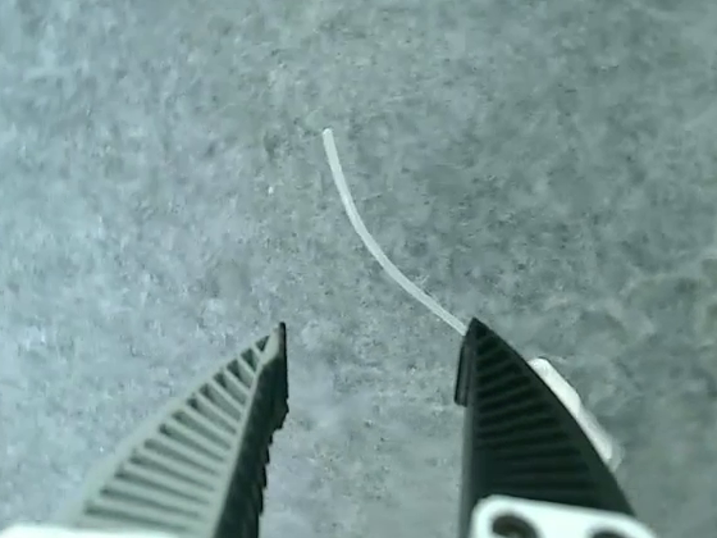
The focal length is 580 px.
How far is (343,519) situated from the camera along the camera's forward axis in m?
0.204

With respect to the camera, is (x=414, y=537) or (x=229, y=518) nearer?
(x=229, y=518)

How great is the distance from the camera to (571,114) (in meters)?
0.171

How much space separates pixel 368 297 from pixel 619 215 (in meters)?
0.079

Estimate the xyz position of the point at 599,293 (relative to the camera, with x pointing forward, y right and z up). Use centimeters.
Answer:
(18.2, 7.4, -0.8)

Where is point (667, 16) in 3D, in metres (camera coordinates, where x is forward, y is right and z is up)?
(0.164, 0.085, 0.070)

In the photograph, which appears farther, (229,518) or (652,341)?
(652,341)

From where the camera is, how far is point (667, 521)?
0.207m

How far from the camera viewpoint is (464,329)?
0.186m

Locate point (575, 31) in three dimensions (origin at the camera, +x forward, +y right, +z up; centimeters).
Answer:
(16.5, 6.0, 6.6)

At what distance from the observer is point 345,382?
0.621 feet

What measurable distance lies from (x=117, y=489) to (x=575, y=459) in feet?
0.224

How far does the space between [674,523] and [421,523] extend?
0.088 m

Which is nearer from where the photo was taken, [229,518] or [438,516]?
[229,518]

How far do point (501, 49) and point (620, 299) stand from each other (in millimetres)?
84

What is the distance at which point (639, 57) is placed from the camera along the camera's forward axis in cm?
16.7

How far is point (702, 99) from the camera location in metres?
0.169

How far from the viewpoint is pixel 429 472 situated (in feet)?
0.653

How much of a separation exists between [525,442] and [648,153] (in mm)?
115

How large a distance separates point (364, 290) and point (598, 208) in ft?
0.243

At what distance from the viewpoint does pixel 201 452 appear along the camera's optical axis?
0.301 feet
